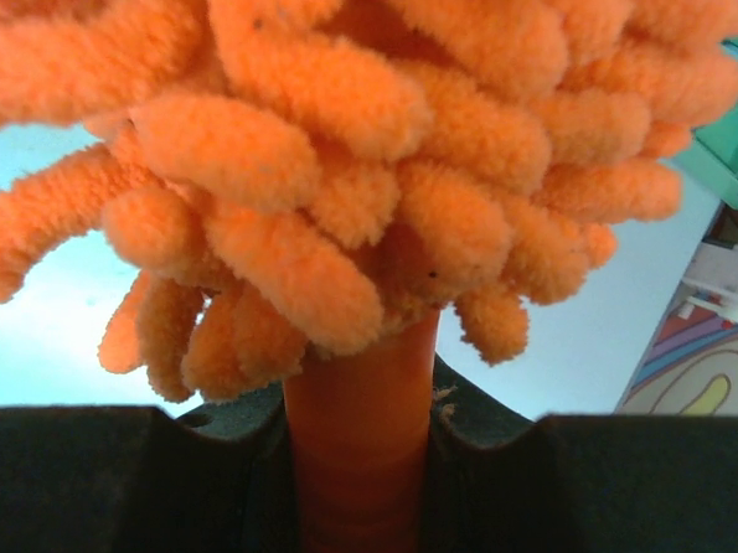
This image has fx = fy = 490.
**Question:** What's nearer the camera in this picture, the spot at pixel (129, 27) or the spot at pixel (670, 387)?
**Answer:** The spot at pixel (129, 27).

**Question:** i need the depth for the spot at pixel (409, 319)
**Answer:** 6.8 cm.

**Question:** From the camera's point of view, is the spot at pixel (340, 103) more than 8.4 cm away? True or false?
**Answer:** False.

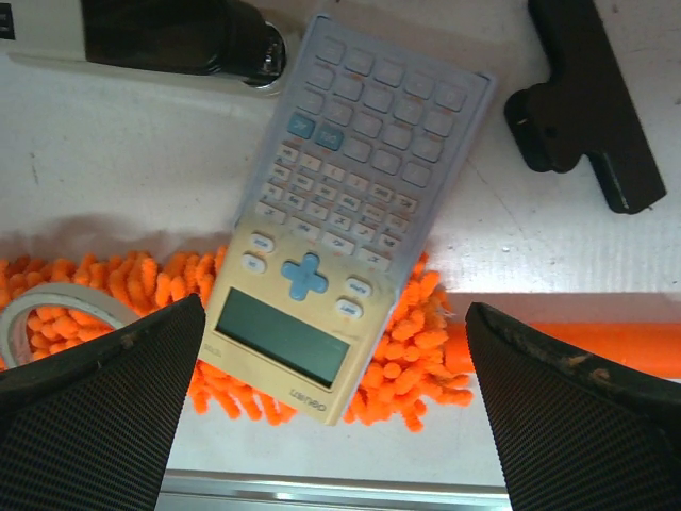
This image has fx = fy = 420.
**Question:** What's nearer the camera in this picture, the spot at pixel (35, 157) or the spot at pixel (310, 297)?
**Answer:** The spot at pixel (310, 297).

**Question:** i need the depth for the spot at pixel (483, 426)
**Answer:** 23.7 cm.

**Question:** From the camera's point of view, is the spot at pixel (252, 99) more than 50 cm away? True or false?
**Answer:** False.

